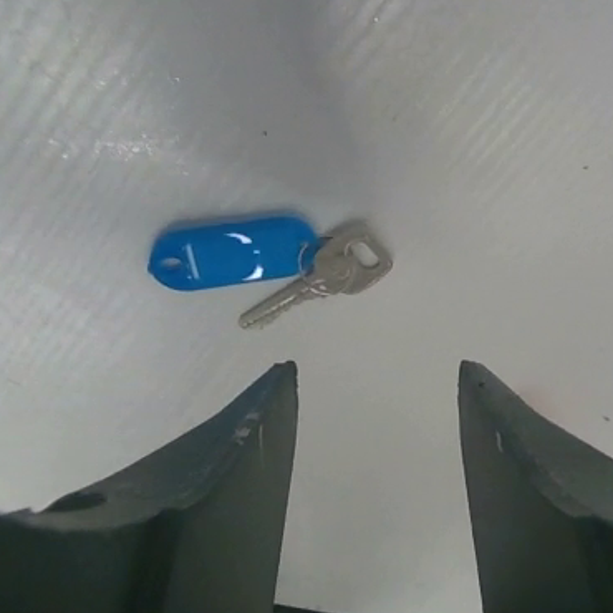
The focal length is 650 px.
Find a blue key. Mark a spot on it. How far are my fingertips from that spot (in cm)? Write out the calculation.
Where the fingertips would meet: pixel (375, 375), depth ≈ 14.9 cm
Blue key: pixel (274, 247), depth ≈ 19.0 cm
Forward = object depth - fingertip depth = 19.0 - 14.9 = 4.1 cm
Right of the fingertips ≈ -3.0 cm
Down from the fingertips ≈ -3.2 cm
Straight-line distance = √(forward² + right² + down²) = √(4.1² + (-3.0)² + (-3.2)²) = 6.0 cm
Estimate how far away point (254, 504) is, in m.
0.100
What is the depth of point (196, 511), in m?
0.071
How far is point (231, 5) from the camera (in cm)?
15.1
